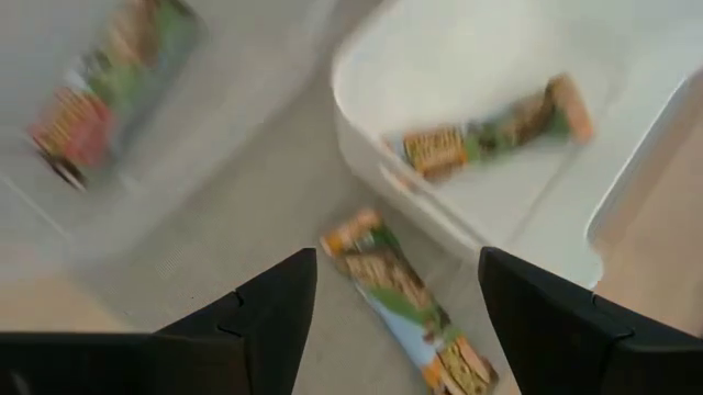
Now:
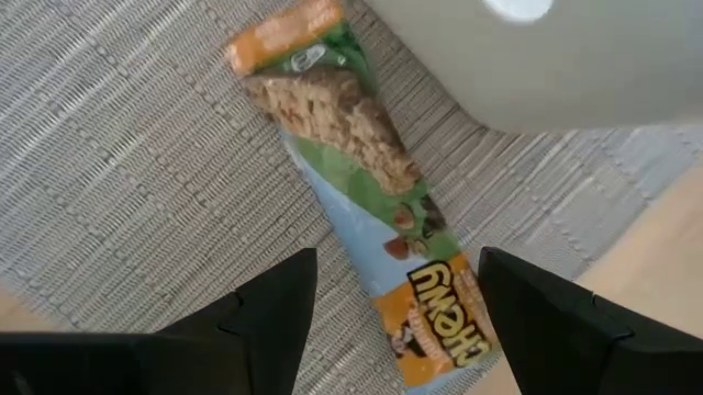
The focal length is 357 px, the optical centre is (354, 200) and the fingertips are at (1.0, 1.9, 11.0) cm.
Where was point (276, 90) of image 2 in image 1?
[352, 263]
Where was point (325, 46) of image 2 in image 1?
[373, 235]
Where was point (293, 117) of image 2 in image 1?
[364, 277]
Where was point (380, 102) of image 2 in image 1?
[406, 260]
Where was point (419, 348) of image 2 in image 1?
[448, 392]
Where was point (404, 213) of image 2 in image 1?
[429, 318]
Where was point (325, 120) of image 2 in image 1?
[381, 275]
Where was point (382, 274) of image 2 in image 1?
[424, 356]
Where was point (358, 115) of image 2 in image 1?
[397, 269]
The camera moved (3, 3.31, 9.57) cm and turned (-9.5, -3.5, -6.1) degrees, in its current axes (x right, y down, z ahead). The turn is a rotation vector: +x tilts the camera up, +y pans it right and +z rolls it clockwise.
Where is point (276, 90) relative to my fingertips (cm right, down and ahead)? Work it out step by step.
Same point in image 1: (352, 263)
Lens distortion: small
Corrected for the turn = (352, 263) rotated by (9.5, 3.5, 6.1) degrees = (370, 204)
Parallax in y = 204 - 90 = 114 px
Pixels from centre = 204 - 200 = 4 px
Depth = (focal length * move down - pixels from centre * move ahead) / parallax = (357 * 3.31 - 4 * 9.57) / 114 = (1181.67 - 38.28) / 114 = 1143.39 / 114 = 10.0 cm
Right of the camera = (x - centre x) * depth / focal length = (276 - 354) * 10.0 / 357 = -2.2 cm
Down from the camera = (y - centre y) * depth / focal length = (90 - 200) * 10.0 / 357 = -3.1 cm
Offset = (right, down, depth) - fingertips = (-2.2, -3.1, 10.0) - (1.0, 1.9, 11.0) = (-3.2, -5.0, -1.0) cm
Between the fingers? no
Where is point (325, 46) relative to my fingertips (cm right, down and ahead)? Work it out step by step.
Same point in image 1: (373, 235)
Lens distortion: small
Corrected for the turn = (373, 235) rotated by (9.5, 3.5, 6.1) degrees = (394, 179)
Parallax in y = 179 - 46 = 133 px
Pixels from centre = 179 - 200 = -21 px
Depth = (focal length * move down - pixels from centre * move ahead) / parallax = (357 * 3.31 - (-21) * 9.57) / 133 = (1181.67 - (-200.97)) / 133 = 1382.64 / 133 = 10.4 cm
Right of the camera = (x - centre x) * depth / focal length = (325 - 354) * 10.4 / 357 = -0.8 cm
Down from the camera = (y - centre y) * depth / focal length = (46 - 200) * 10.4 / 357 = -4.5 cm
Offset = (right, down, depth) - fingertips = (-0.8, -4.5, 10.4) - (1.0, 1.9, 11.0) = (-1.8, -6.4, -0.6) cm
Between the fingers? no
